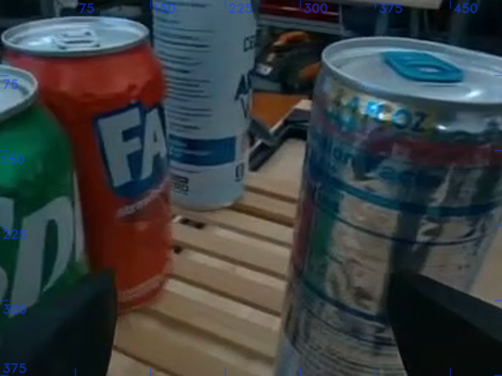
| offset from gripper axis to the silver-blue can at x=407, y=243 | Right by 3.3 cm, then up by 1.0 cm |
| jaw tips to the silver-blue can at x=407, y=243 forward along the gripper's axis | 0.7 cm |
